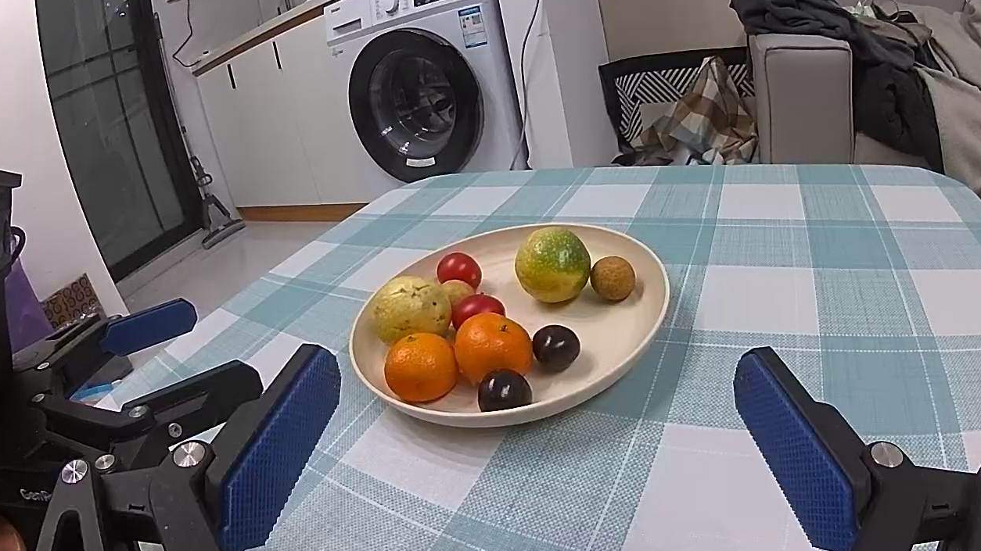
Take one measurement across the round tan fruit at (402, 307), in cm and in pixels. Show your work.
Physical size ≈ 4.6 cm
Endpoints: (372, 314), (448, 299)
Size in pixels = √((448 - 372)² + (314 - 299)²) = 77 px
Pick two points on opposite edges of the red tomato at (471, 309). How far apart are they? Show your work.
Physical size ≈ 3.1 cm
Endpoints: (451, 315), (501, 301)
Size in pixels = √((501 - 451)² + (315 - 301)²) = 52 px
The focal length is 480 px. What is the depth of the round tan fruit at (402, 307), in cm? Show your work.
Depth = focal length × physical size / size in pixels = 480 × 4.6 / 77 = 28.7 cm
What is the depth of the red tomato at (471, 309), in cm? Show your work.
Depth = focal length × physical size / size in pixels = 480 × 3.1 / 52 = 28.6 cm
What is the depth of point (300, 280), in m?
0.425
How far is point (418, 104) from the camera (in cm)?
162.6
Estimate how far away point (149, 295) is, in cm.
165.0
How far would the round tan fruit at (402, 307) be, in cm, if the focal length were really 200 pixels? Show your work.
Depth = focal length × physical size / size in pixels = 200 × 4.6 / 77 = 11.9 cm
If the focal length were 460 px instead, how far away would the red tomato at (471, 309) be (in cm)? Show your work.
Depth = focal length × physical size / size in pixels = 460 × 3.1 / 52 = 27.4 cm
